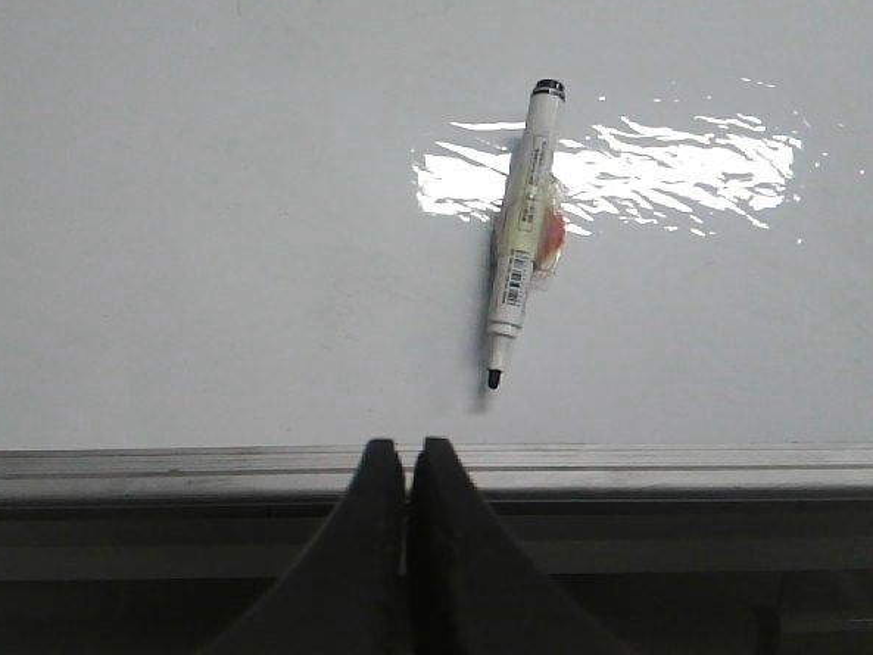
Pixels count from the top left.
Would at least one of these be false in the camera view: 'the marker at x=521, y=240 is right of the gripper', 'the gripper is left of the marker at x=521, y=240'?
no

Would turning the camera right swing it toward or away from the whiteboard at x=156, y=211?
away from

